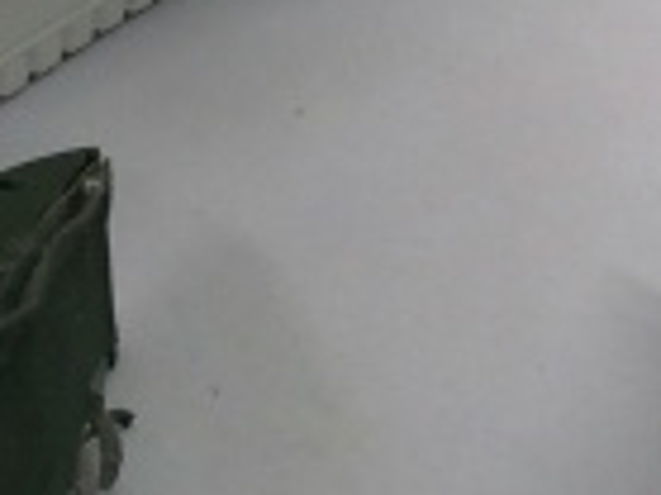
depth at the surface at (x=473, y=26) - 5.4 in
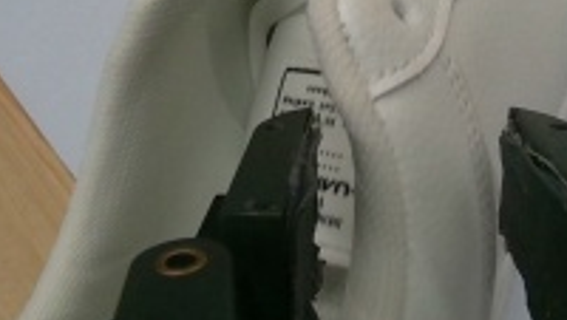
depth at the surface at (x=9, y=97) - 12.1 in
